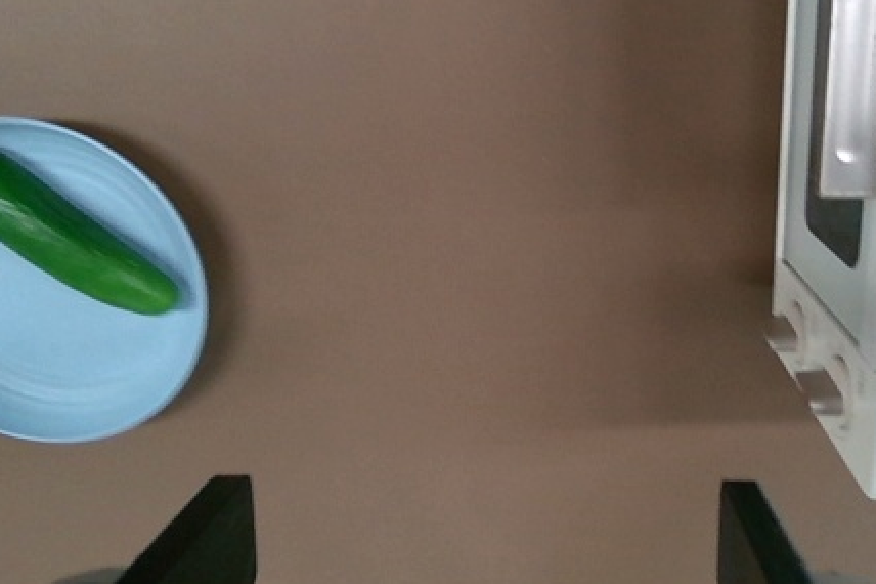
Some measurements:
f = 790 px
[request] In the wrist camera image, does the gripper need to move up or down to point straight at the silver bar handle seen at (864, 33)? Return JSON.
[reply] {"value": "up"}
[request] Do I correct left or right to get aligned with the silver bar handle seen at (864, 33)? Return JSON.
[reply] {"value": "right"}
[request] How far must you still advance to be level with the silver bar handle seen at (864, 33) in inches? Return JSON.
[reply] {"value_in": 7.2}
